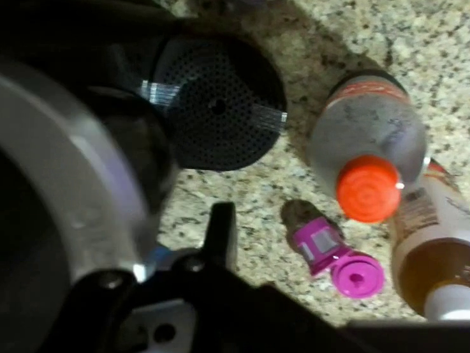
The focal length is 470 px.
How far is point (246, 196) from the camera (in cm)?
48.0
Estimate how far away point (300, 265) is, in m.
0.49
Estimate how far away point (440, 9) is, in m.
0.39
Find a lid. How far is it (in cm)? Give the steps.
Location: (369, 195)
Opposite edges: (368, 155), (368, 222)
Span in pixels = 222 − 155 = 67 px
Physical span ≈ 3.2 cm
Depth = focal length × physical span / span in pixels = 470 × 3.2 / 67 = 22.4 cm
